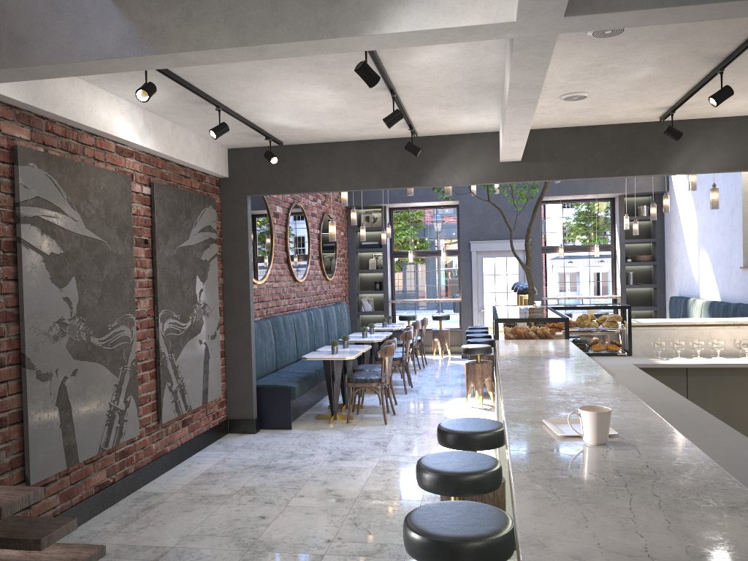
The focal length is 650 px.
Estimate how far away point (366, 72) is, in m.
3.675
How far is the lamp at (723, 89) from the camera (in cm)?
440.7
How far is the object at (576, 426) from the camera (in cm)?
190.2
